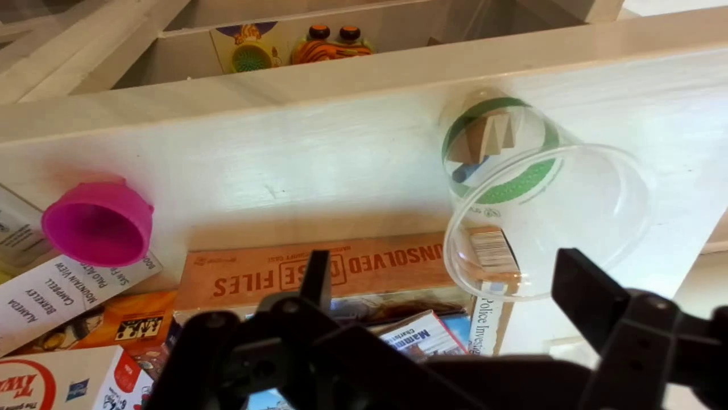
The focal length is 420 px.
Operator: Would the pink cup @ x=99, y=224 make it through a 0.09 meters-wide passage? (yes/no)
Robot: Yes.
